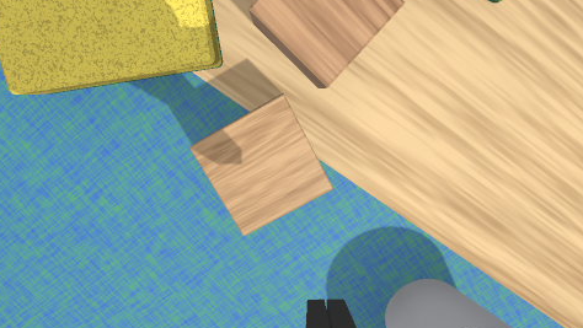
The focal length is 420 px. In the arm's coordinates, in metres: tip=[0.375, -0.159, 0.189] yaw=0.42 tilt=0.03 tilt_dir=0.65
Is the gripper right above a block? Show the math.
Block: at (325, 5)
Going straight down, the gripper lands at: (300, 196)
Error right in the picture ~ 0.009 m
Error up in the picture ~ 0.099 m
Picture right, in the arm's axes = (cos(yaw), sin(yaw)) = (cos(0.42), sin(0.42)) = (0.913, 0.408)
Picture up, in the arm's axes = (-sin(yaw), cos(yaw)) = (-0.408, 0.913)
Move = error right * picture right + error up * picture up = 0.009 * (0.913, 0.408) + 0.099 * (-0.408, 0.913) = (-0.032, 0.094) m
New position = tip + move = (0.375, -0.159) + (-0.032, 0.094) = (0.343, -0.065) m
Length of the move = sqrt((-0.032)**2 + 0.094**2) = 0.099 m
Lined up (within 0.02 m)? 0.099 >= 0.02, so no
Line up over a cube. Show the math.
Cube: at (262, 165)
Going straight down, the gripper lands at: (300, 196)
Error right in the picture ~ -0.021 m
Error up in the picture ~ 0.028 m
Picture right, in the arm's axes = (cos(yaw), sin(yaw)) = (cos(0.42), sin(0.42)) = (0.913, 0.408)
Picture up, in the arm's axes = (-sin(yaw), cos(yaw)) = (-0.408, 0.913)
Move = error right * picture right + error up * picture up = -0.021 * (0.913, 0.408) + 0.028 * (-0.408, 0.913) = (-0.031, 0.017) m
New position = tip + move = (0.375, -0.159) + (-0.031, 0.017) = (0.344, -0.142) m
Length of the move = sqrt((-0.031)**2 + 0.017**2) = 0.035 m
Lined up before the move (within 0.02 m)? 0.035 >= 0.02, so no
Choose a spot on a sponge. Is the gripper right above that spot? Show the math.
Sponge: at (97, 1)
Going straight down, the gripper lands at: (300, 196)
Error right in the picture ~ -0.097 m
Error up in the picture ~ 0.105 m
Picture right, in the arm's axes = (cos(yaw), sin(yaw)) = (cos(0.42), sin(0.42)) = (0.913, 0.408)
Picture up, in the arm's axes = (-sin(yaw), cos(yaw)) = (-0.408, 0.913)
Move = error right * picture right + error up * picture up = -0.097 * (0.913, 0.408) + 0.105 * (-0.408, 0.913) = (-0.131, 0.056) m
New position = tip + move = (0.375, -0.159) + (-0.131, 0.056) = (0.244, -0.103) m
Length of the move = sqrt((-0.131)**2 + 0.056**2) = 0.142 m
Lined up (within 0.02 m)? 0.142 >= 0.02, so no
